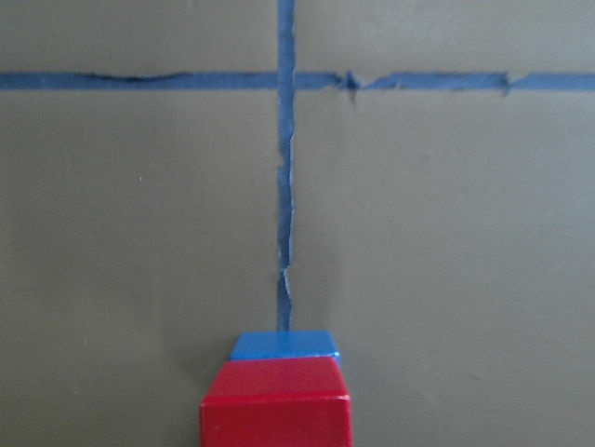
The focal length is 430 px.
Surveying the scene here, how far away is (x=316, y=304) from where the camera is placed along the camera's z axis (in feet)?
0.838

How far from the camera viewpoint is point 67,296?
0.249 meters

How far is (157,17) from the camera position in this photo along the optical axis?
246mm

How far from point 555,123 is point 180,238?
0.766 ft

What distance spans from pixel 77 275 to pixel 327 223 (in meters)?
0.148

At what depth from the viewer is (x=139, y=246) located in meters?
0.251

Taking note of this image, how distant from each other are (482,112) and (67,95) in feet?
0.792

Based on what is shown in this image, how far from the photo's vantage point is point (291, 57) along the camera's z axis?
0.247m

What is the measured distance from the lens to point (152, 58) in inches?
9.67

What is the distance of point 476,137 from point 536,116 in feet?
0.128

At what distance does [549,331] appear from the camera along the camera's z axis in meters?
0.262

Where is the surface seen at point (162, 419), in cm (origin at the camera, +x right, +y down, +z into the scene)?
(-7.9, 11.3, 25.2)

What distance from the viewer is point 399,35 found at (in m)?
0.250

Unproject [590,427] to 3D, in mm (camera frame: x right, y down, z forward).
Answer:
(179, 123, 262)

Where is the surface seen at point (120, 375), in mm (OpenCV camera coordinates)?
(-103, 87, 251)

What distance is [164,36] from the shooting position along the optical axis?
9.69 inches

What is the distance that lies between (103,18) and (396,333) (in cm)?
24.9

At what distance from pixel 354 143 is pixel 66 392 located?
0.221 m
